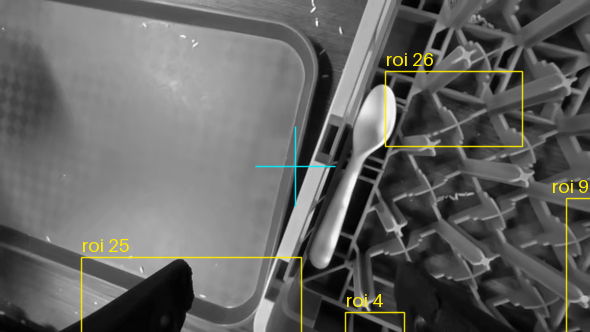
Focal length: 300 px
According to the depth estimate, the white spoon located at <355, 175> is twenty-four centimetres from the camera.
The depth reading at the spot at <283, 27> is twenty-six centimetres.
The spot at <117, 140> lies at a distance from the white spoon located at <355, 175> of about twenty-five centimetres.
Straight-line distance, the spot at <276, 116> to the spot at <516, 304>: twenty-five centimetres.
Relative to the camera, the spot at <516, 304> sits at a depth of twenty-three centimetres.
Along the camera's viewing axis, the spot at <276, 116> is twenty-eight centimetres out.
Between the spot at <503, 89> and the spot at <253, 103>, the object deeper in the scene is the spot at <253, 103>.
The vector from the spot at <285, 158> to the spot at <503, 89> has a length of nineteen centimetres.
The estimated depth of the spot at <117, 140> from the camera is thirty-two centimetres.
